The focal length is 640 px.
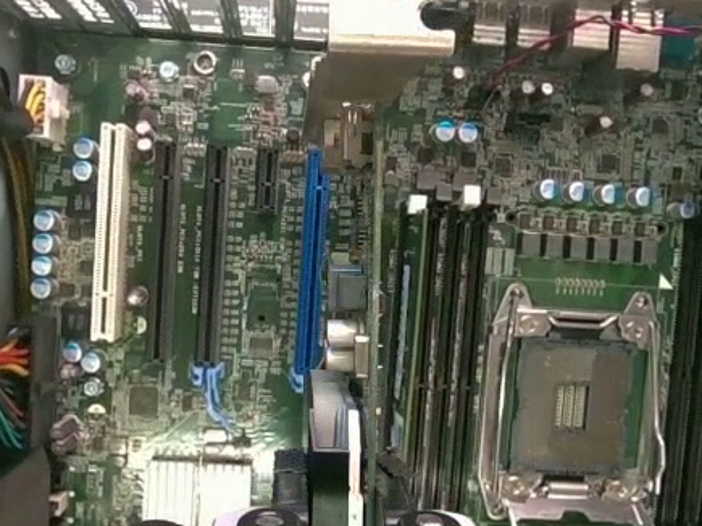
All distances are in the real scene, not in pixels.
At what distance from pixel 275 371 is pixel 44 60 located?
6.25 inches

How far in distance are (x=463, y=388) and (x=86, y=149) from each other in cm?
18.4

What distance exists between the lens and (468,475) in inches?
10.85

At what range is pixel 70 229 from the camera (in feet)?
0.83

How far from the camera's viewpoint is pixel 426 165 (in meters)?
0.27

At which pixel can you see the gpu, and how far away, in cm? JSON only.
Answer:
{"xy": [334, 478], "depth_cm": 13.0}

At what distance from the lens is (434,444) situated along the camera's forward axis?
10.74 inches

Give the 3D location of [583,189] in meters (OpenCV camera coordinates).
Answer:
(0.095, -0.030, 0.269)

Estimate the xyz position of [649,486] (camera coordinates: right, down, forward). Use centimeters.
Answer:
(13.0, 9.7, 28.2)

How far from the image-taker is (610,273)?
11.04 inches

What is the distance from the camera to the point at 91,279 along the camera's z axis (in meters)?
0.26

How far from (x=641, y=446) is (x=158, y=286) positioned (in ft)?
0.72

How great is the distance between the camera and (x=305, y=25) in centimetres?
23.8

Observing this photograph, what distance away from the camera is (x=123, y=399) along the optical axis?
0.26m

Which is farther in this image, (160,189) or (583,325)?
(583,325)

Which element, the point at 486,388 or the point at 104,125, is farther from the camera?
the point at 486,388

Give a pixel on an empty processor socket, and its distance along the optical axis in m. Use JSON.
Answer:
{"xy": [568, 402], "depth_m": 0.279}

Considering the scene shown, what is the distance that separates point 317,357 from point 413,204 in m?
0.07

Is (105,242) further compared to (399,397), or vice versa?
(399,397)
